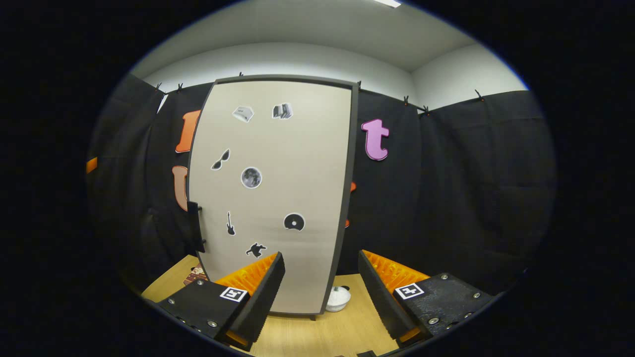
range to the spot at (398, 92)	1491 millimetres
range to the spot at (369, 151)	890 millimetres
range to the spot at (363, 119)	885 millimetres
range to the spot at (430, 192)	849 millimetres
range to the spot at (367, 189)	878 millimetres
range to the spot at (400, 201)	926 millimetres
